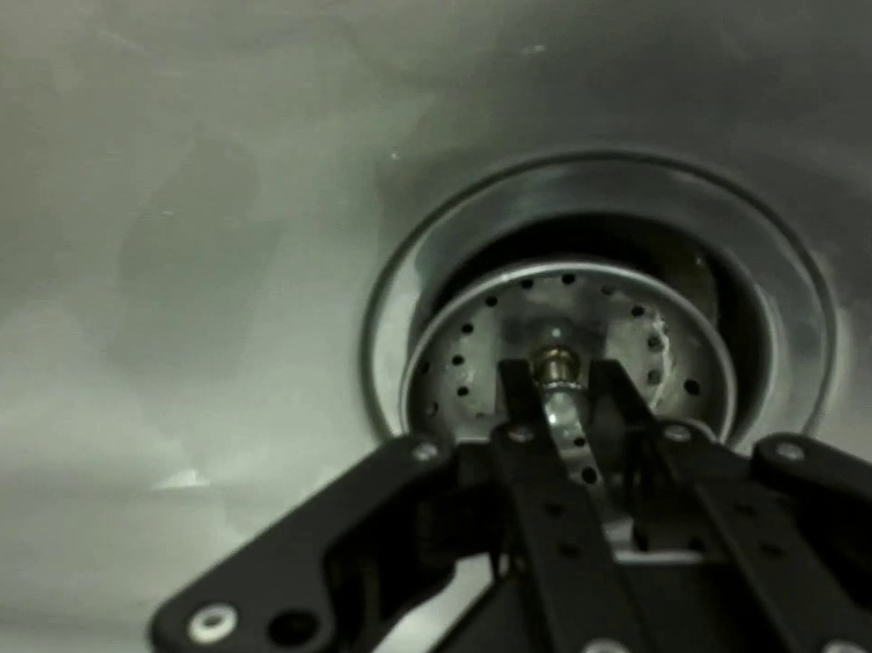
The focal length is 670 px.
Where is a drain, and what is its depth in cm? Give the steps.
Position in the image: (639, 218)
Edges: (376, 292), (827, 309)
Size in pixels = sqrt((827 - 376)^2 + (309 - 292)^2) = 451 px
Real size: about 10.6 cm
Depth = focal length * real size / size in pixels = 670 * 10.6 / 451 = 15.7 cm
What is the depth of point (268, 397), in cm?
18.2
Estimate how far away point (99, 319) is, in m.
0.17
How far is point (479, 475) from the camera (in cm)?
12.2
